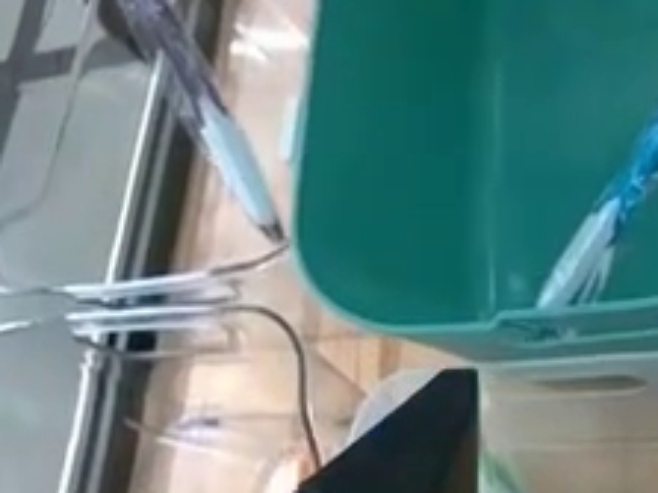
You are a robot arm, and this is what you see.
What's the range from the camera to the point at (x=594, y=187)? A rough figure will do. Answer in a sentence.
Relative to the camera, the point at (x=594, y=187) sits at a depth of 41 cm.

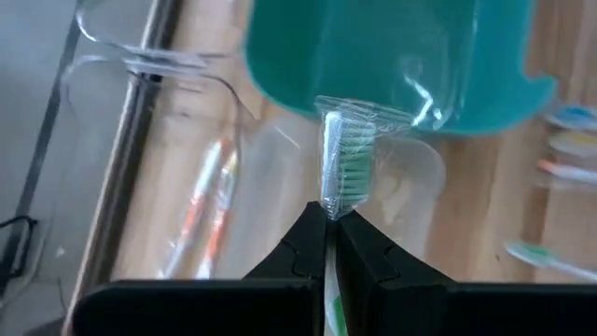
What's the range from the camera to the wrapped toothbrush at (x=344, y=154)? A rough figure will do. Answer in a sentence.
Relative to the camera, the wrapped toothbrush at (x=344, y=154) sits at a depth of 10 cm.

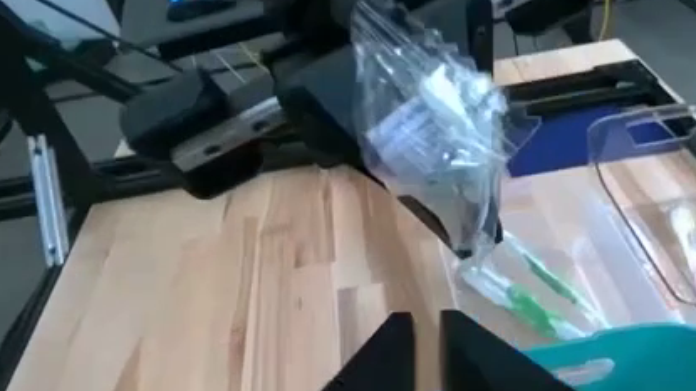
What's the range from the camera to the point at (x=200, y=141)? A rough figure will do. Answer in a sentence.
Relative to the camera, the point at (x=200, y=141) sits at a depth of 20 cm.

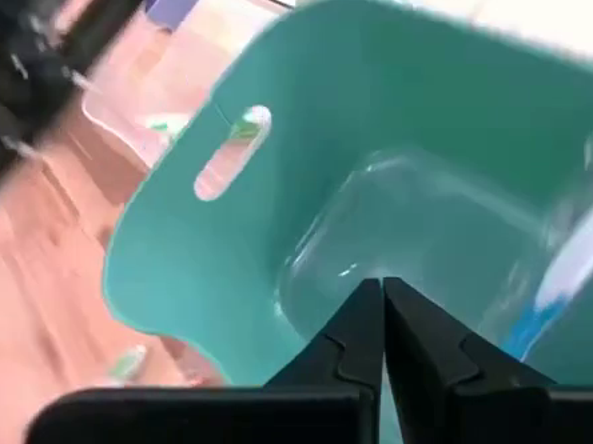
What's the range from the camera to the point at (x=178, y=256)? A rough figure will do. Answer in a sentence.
Relative to the camera, the point at (x=178, y=256) sits at a depth of 24 cm.

